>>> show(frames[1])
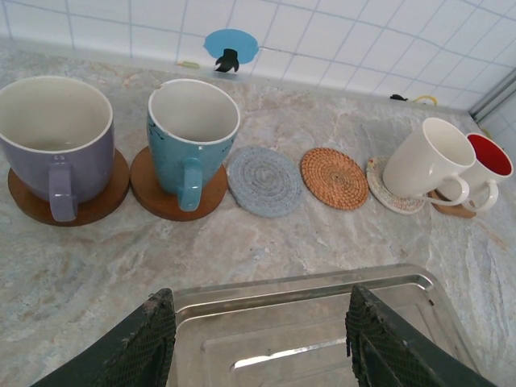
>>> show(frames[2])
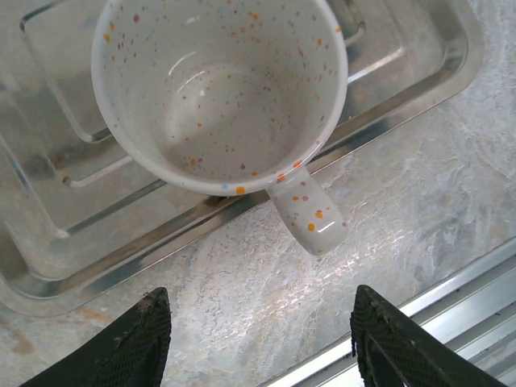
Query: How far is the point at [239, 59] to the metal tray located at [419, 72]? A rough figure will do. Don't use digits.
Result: five inches
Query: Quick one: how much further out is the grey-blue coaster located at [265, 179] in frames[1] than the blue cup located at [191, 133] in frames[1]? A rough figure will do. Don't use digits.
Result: three inches
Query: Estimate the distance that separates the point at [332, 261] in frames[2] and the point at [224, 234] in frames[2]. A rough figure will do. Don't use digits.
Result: three inches
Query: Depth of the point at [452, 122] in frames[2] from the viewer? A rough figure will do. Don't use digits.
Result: nine inches
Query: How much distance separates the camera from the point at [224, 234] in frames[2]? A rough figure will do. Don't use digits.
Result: eight inches
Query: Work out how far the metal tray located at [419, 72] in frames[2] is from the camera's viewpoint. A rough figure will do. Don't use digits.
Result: eight inches
